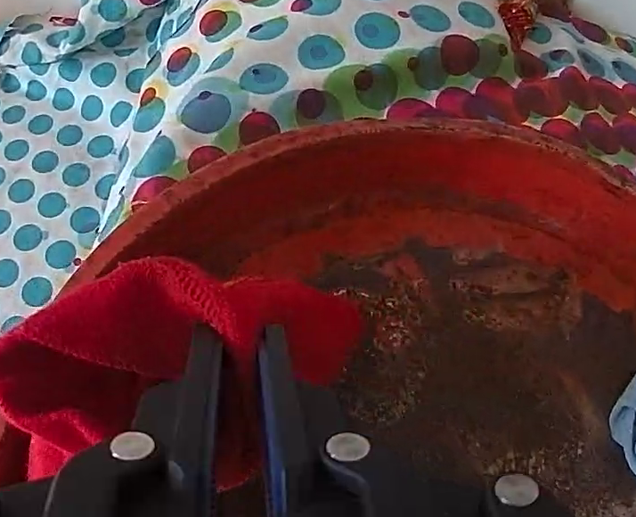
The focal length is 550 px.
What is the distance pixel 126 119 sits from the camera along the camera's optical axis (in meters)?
0.420

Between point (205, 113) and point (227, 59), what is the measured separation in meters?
0.039

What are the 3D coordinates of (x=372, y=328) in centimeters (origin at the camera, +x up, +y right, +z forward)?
(-2.7, 2.1, 20.9)

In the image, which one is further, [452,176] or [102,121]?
[102,121]

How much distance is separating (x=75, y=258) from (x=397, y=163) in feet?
0.828

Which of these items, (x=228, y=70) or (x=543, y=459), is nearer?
(x=543, y=459)

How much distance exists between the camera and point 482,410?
19.8 centimetres

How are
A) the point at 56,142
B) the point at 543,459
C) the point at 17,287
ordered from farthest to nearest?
1. the point at 56,142
2. the point at 17,287
3. the point at 543,459

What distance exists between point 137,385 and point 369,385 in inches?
3.92

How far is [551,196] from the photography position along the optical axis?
0.234 metres

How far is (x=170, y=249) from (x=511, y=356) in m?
0.139

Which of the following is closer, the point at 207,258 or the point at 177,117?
the point at 207,258

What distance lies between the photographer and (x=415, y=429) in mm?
192

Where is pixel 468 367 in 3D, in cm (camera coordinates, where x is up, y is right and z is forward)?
(-4.3, 5.9, 20.6)

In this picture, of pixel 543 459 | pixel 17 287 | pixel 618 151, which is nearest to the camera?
pixel 543 459

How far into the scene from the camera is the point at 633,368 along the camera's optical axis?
0.694ft

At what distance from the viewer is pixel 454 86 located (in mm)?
281

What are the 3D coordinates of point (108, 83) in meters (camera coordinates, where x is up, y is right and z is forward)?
(0.146, -0.175, 0.419)

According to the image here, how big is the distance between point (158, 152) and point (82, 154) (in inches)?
8.31

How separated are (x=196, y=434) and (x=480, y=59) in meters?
0.264

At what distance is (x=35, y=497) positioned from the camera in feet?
0.220

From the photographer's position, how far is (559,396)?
0.666 ft

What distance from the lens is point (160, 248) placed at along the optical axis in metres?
0.185
